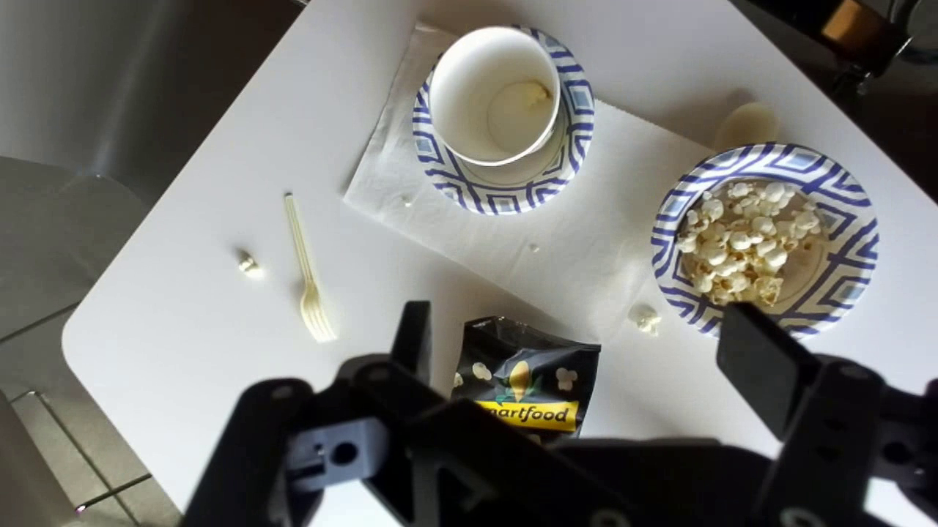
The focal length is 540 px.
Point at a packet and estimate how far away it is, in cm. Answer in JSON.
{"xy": [525, 370], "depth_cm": 44.4}
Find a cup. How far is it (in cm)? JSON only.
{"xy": [493, 96], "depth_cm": 38.3}
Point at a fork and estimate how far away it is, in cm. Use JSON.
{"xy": [311, 302], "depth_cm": 53.5}
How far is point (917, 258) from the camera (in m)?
0.394
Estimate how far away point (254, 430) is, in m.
0.097
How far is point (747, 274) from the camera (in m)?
0.421
